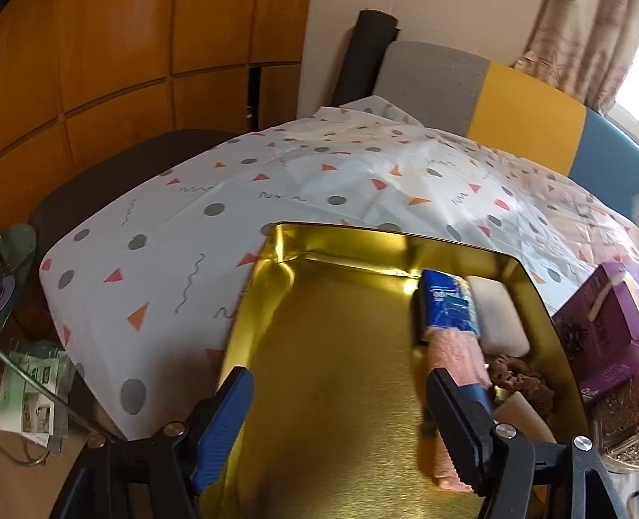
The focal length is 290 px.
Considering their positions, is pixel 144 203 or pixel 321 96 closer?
pixel 144 203

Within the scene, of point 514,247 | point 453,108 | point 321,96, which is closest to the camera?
point 514,247

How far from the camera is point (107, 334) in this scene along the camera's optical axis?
0.23m

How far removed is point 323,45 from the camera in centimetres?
116.7

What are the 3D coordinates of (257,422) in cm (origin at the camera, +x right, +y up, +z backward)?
(-4.7, -11.7, -18.3)

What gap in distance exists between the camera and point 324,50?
118.2 centimetres

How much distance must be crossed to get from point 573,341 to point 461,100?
2.973ft

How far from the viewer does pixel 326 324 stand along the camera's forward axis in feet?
0.84

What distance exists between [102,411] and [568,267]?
0.67 metres

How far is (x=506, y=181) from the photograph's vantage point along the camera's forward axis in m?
0.59

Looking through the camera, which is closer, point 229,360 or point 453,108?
point 229,360

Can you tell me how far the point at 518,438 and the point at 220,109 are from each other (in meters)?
1.23

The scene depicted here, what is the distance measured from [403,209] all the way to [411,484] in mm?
354

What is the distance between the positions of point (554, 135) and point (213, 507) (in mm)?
1159

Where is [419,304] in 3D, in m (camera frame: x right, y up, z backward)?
(0.095, -0.042, -0.261)

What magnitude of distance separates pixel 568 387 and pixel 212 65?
1.24 meters

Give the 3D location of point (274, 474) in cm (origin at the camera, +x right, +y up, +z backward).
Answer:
(-3.3, -14.3, -15.5)

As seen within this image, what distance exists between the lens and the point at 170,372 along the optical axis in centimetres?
20.6

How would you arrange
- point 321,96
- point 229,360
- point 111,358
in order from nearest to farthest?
point 229,360, point 111,358, point 321,96

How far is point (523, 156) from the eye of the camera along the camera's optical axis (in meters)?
0.76

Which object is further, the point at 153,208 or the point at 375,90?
the point at 375,90

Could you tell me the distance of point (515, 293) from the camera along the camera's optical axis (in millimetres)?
273

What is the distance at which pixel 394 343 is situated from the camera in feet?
0.80
